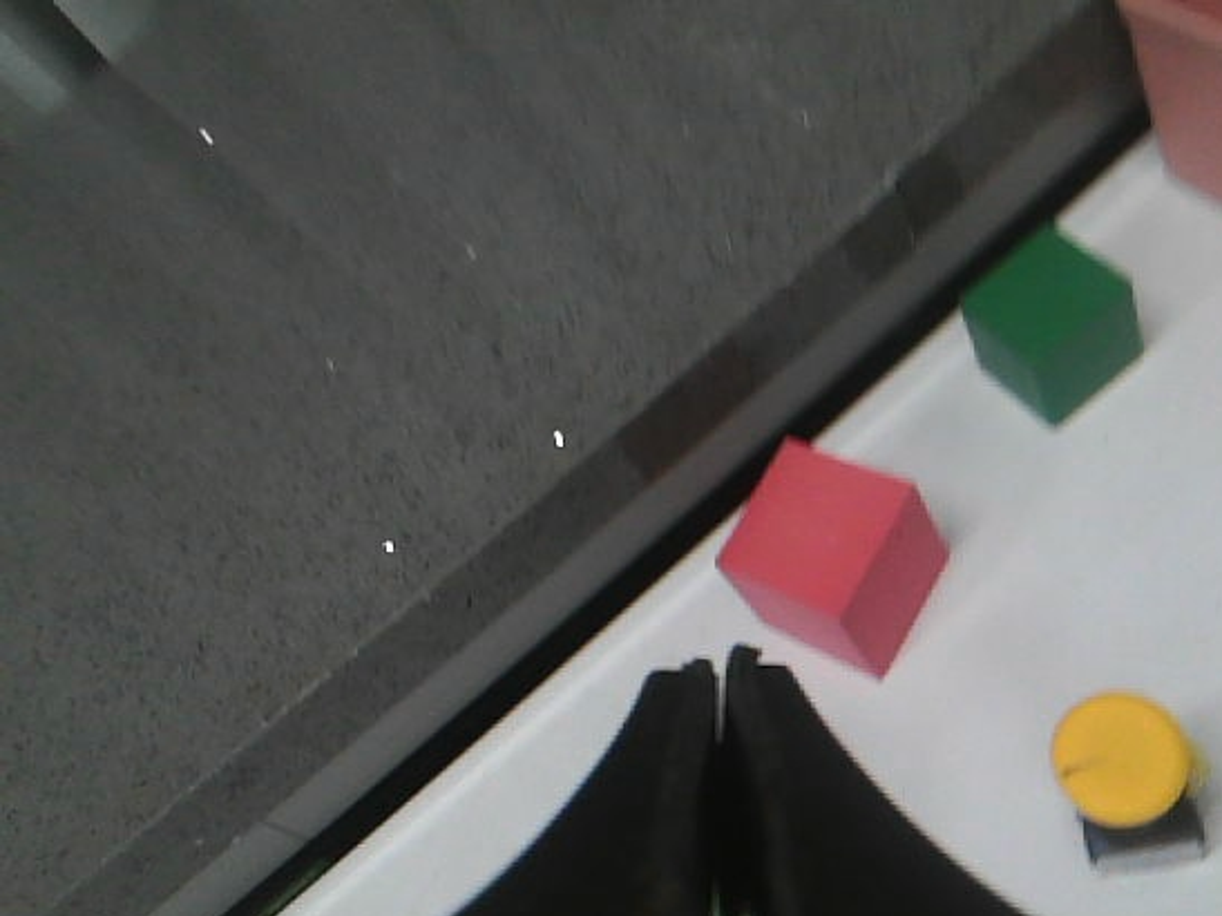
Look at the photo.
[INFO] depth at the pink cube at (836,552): 16in
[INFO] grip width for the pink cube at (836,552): 3in
